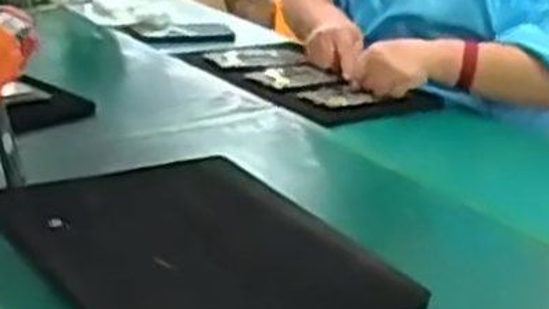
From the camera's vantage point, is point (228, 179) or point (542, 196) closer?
point (228, 179)

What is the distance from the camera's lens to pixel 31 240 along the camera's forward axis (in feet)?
2.734

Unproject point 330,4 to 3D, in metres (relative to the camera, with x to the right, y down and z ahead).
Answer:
(0.084, -0.225, 1.485)

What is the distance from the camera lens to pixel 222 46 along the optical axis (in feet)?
4.983

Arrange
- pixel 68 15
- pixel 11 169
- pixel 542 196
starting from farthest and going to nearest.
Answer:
pixel 68 15, pixel 542 196, pixel 11 169

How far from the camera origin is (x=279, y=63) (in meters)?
1.433

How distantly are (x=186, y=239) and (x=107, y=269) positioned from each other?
0.238 ft

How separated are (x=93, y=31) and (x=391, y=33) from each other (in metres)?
0.442

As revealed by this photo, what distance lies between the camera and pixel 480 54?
49.14 inches

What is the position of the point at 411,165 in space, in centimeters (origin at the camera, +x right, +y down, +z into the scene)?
(17.0, 1.4, 122.4)

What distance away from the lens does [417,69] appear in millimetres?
1252

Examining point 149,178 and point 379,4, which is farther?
point 379,4

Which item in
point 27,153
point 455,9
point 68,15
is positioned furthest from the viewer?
point 68,15

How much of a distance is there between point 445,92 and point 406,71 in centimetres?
8.7

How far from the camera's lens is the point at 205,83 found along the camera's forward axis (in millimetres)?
1326

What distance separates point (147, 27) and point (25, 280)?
813mm

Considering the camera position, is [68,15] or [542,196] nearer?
[542,196]

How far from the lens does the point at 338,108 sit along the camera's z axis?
1235mm

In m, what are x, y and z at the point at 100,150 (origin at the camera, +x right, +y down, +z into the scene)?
(-0.190, -0.004, 1.100)

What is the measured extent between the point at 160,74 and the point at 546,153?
50.9cm

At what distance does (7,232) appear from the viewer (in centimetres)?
84.5

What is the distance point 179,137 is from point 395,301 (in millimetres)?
442

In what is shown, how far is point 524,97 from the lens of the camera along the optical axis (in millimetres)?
1303
